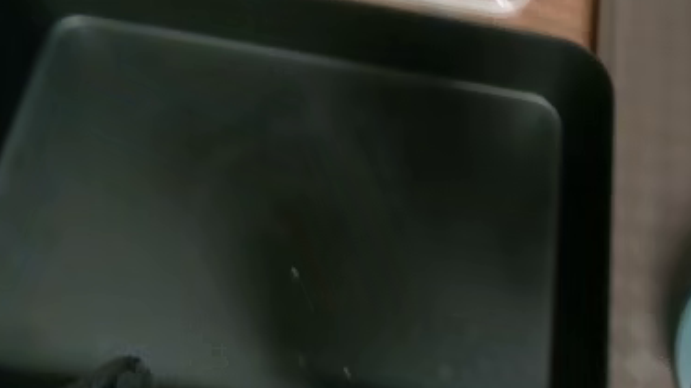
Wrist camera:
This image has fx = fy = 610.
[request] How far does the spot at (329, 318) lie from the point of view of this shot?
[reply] about 26.3 cm
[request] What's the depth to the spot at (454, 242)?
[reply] about 27.2 cm
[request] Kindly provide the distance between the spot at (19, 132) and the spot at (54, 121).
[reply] about 1.5 cm
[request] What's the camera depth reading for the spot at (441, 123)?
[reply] about 28.9 cm
